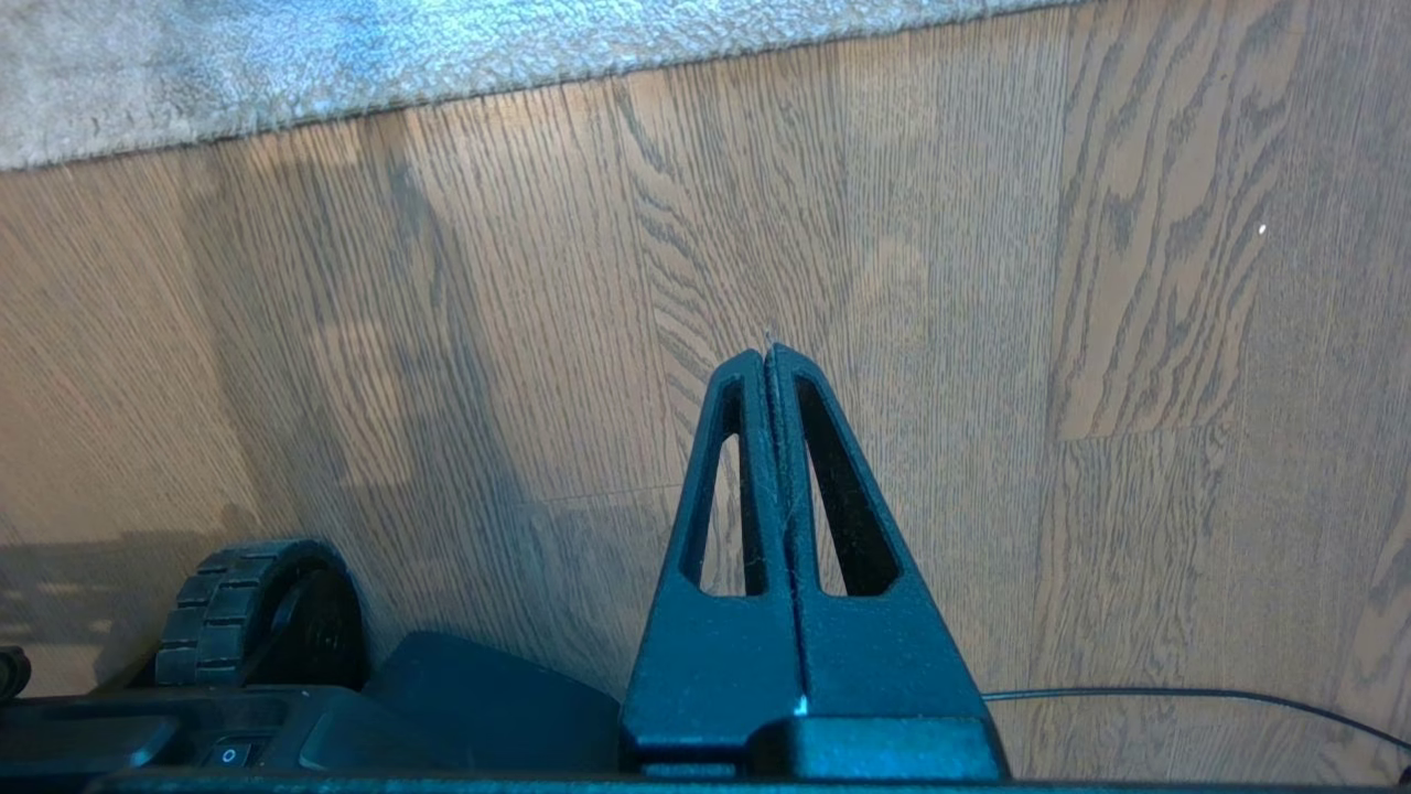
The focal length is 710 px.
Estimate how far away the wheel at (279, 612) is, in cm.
48.1
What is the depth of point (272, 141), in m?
0.416
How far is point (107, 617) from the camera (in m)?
0.568
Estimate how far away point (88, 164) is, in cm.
42.3
